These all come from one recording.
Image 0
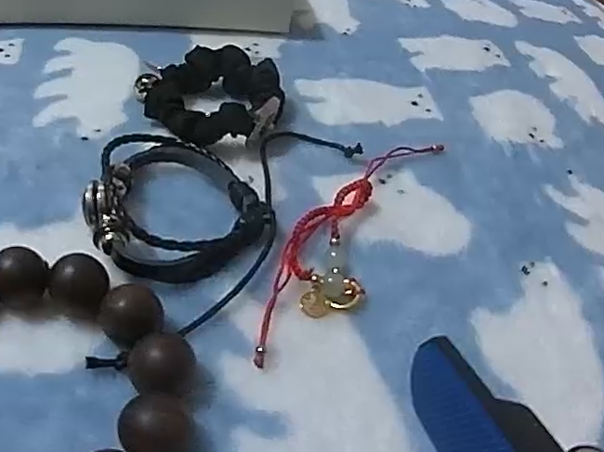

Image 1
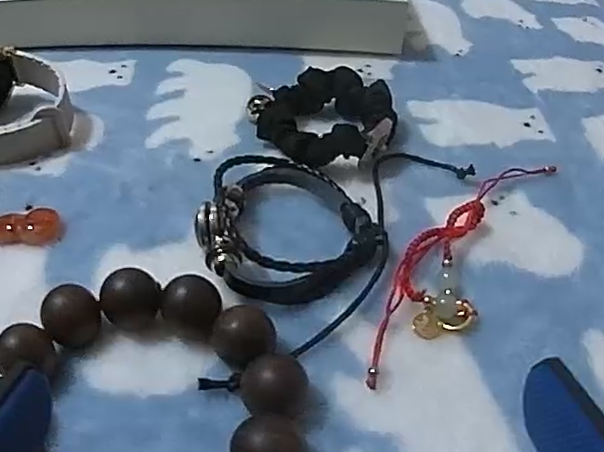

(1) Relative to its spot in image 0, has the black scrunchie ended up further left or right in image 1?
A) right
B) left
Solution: A) right
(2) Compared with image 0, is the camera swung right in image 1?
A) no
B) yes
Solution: A) no
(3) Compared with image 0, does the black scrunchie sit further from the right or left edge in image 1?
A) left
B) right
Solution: A) left
